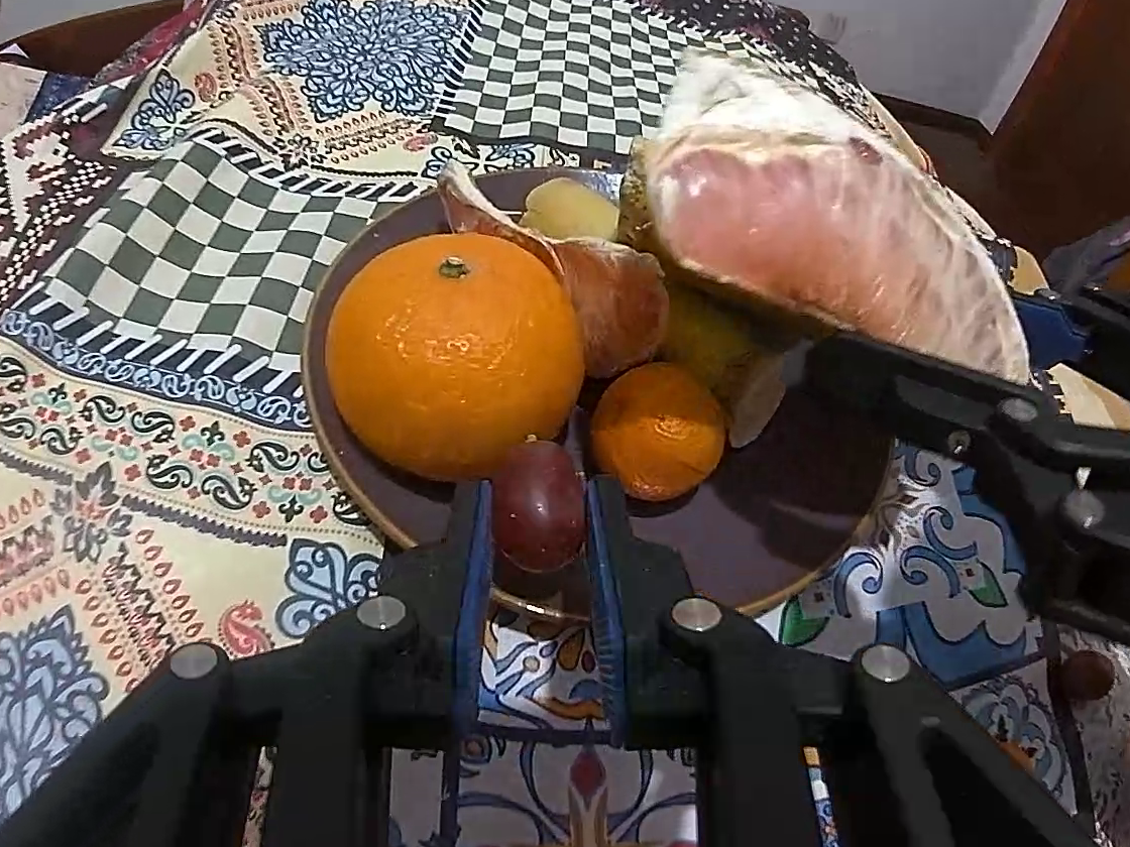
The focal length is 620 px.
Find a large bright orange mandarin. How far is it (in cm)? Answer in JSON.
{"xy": [454, 341], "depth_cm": 13.5}
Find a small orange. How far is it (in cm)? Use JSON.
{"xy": [656, 422], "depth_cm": 15.0}
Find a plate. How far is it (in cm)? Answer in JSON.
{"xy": [780, 509], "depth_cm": 16.1}
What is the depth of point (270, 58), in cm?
29.4
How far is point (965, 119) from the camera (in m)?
1.75
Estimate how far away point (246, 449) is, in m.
0.16
